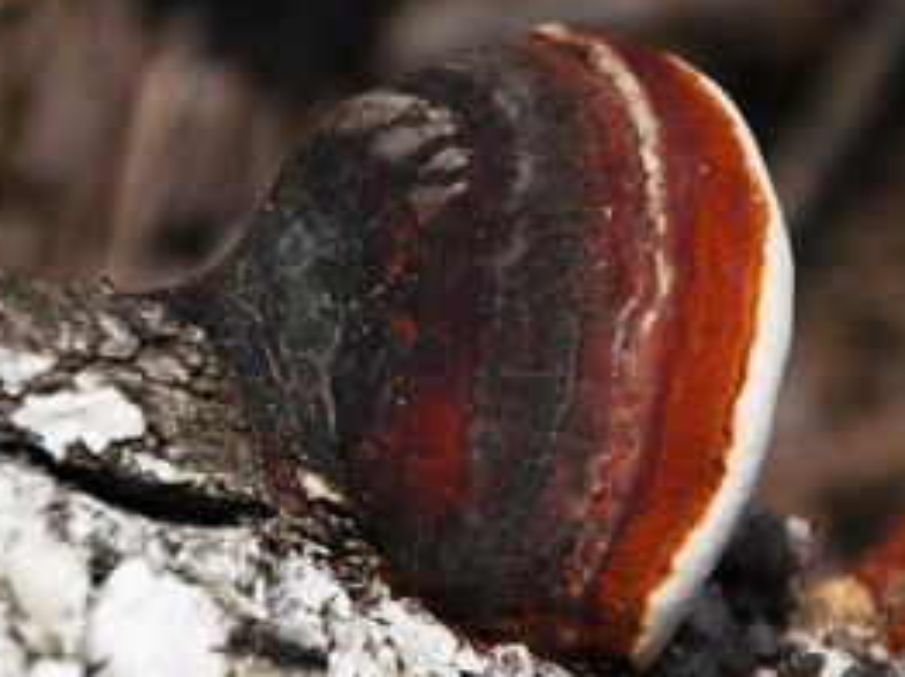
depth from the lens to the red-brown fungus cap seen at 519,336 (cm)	33
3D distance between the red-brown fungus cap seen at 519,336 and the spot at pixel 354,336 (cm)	3
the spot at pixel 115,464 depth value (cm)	34
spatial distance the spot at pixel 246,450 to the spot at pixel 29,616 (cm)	4
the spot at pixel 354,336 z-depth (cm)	34
